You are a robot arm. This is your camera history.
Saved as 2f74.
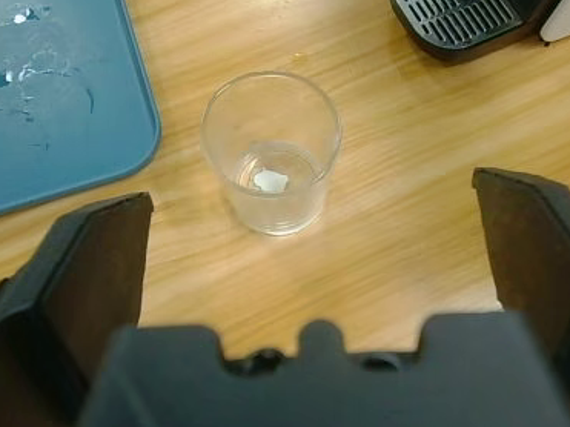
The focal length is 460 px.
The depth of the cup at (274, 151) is 32 cm.
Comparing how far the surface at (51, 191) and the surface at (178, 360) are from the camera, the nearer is the surface at (178, 360).
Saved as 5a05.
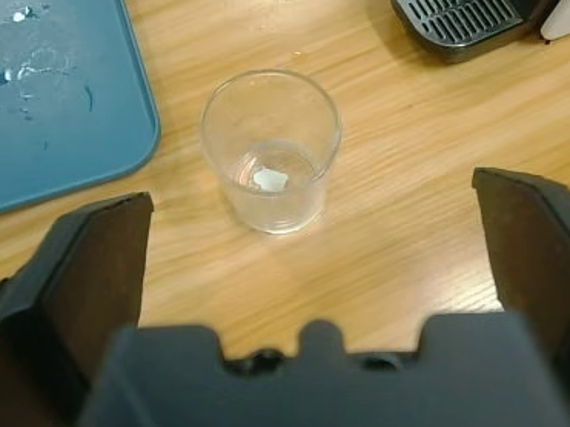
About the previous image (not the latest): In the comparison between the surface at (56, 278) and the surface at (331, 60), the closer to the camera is the surface at (56, 278).
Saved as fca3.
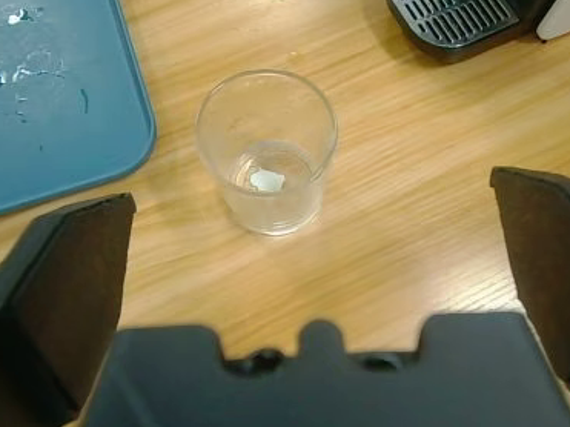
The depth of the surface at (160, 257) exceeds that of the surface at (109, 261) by 19 cm.
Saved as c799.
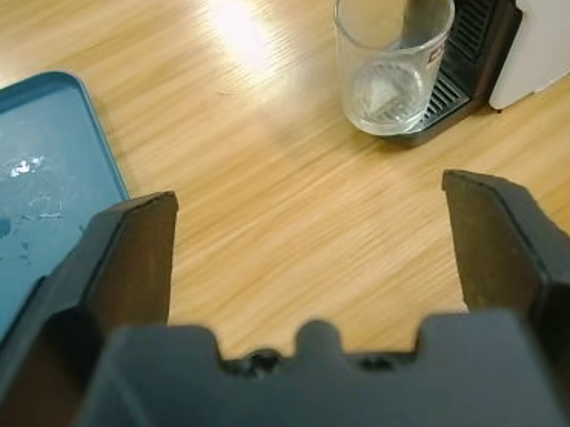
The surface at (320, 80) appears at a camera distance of 40 cm.
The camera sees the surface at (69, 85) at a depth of 42 cm.
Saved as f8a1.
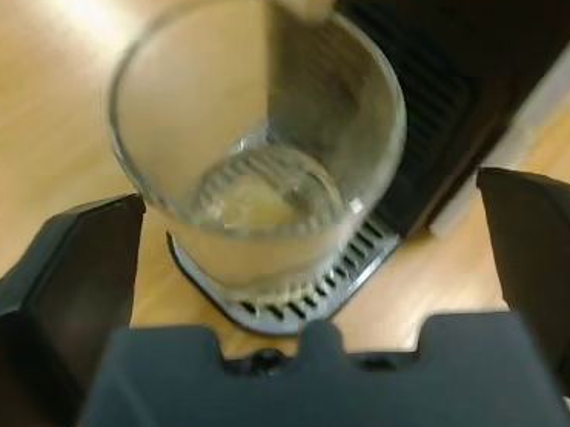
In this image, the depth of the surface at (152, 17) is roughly 27 cm.
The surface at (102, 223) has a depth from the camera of 10 cm.
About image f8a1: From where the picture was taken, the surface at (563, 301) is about 8 cm away.
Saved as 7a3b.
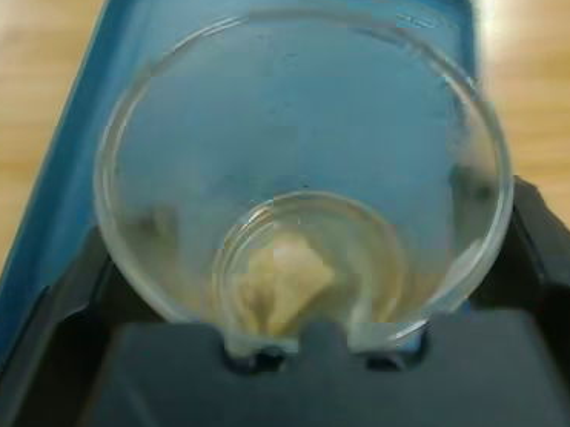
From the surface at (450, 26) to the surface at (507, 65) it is 3 cm.
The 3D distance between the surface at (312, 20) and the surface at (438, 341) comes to 8 cm.
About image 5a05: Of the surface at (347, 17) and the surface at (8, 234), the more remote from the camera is the surface at (347, 17).
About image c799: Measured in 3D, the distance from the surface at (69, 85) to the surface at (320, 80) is 22 cm.
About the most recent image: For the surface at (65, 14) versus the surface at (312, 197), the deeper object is the surface at (65, 14).
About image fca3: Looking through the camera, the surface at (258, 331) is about 28 cm away.
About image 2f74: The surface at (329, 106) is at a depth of 24 cm.
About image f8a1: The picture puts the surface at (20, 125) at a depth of 23 cm.
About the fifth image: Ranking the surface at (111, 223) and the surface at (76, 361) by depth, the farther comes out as the surface at (111, 223).
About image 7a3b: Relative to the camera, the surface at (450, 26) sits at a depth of 22 cm.
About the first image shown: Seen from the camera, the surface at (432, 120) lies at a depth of 33 cm.
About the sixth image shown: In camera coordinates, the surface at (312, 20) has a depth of 10 cm.
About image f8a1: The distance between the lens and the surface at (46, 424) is 8 cm.
